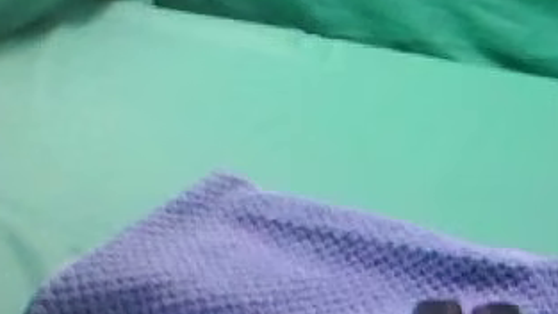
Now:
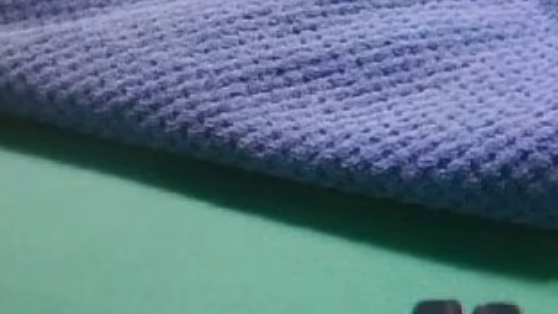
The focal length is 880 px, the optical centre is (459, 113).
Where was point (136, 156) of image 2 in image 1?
out of view
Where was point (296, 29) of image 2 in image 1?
out of view
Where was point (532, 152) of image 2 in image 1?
out of view
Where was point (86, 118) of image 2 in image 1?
out of view
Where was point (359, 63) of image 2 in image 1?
out of view
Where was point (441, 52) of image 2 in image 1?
out of view
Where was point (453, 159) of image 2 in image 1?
out of view
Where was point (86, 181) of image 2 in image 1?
out of view
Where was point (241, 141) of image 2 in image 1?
out of view
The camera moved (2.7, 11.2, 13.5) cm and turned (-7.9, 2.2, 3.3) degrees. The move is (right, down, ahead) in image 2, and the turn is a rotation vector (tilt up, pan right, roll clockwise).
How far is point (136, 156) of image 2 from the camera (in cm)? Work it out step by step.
In image 1: out of view, so can't triangulate
Estimated depth ≈ 36.9 cm
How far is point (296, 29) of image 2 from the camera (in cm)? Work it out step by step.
In image 1: out of view, so can't triangulate
Estimated depth ≈ 37.4 cm
